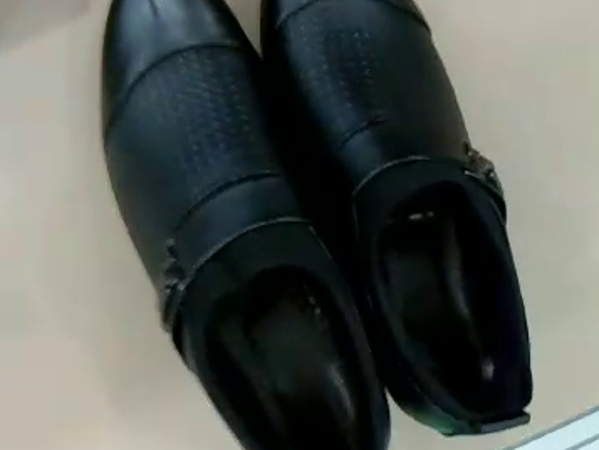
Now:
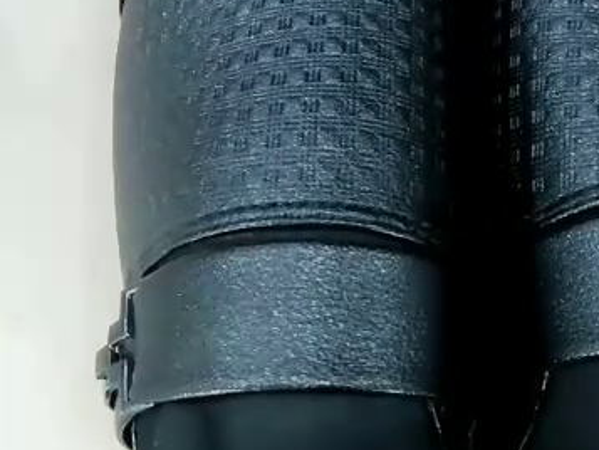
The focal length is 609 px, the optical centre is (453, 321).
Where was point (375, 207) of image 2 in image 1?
[263, 166]
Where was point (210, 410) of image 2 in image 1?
[221, 254]
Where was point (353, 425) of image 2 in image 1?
[280, 237]
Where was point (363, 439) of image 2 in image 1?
[285, 240]
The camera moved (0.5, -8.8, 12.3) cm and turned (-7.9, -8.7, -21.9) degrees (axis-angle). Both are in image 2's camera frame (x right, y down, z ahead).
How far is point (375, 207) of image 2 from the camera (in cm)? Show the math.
Same point in image 1: (263, 166)
Lens distortion: too large to triangulate
Estimated depth ≈ 9.2 cm
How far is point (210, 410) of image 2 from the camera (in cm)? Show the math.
Same point in image 1: (221, 254)
Lens distortion: too large to triangulate
Estimated depth ≈ 8.4 cm
